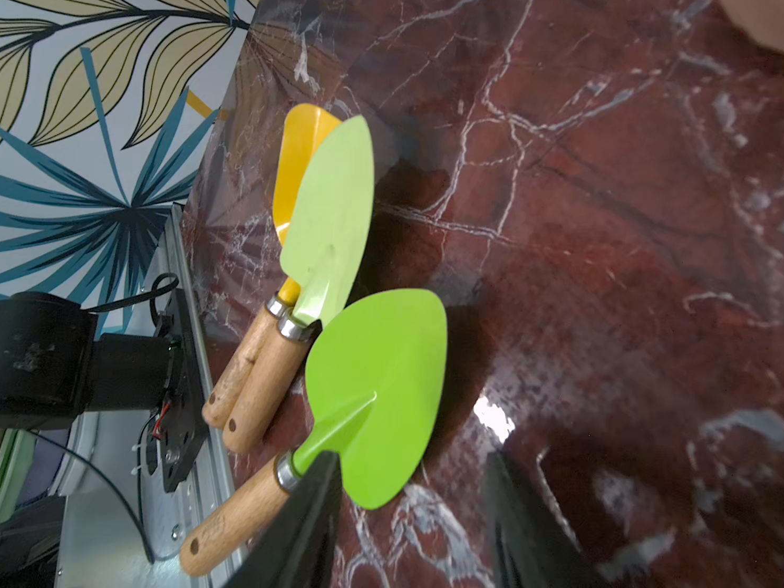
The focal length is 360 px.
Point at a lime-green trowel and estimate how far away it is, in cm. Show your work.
Pixel: (329, 224)
Edge pixels: (264, 432), (363, 117)
Size in pixels = sqrt((363 - 264)^2 + (432 - 117)^2) = 330 px
Real size ≈ 17.6 cm
Distance = focal length * real size / size in pixels = 360 * 17.6 / 330 = 19.2 cm
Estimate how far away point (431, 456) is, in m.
0.134
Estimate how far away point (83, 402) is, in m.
0.283
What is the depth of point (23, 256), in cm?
49.6
